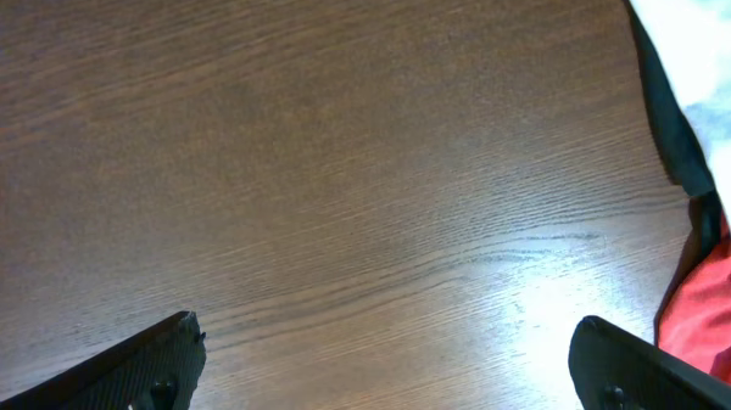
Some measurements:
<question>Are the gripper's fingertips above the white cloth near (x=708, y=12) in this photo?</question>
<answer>No.</answer>
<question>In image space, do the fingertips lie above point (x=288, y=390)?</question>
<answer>Yes.</answer>
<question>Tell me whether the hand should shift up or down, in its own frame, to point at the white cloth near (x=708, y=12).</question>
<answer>Up.</answer>
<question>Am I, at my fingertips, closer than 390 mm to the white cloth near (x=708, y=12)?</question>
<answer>Yes.</answer>
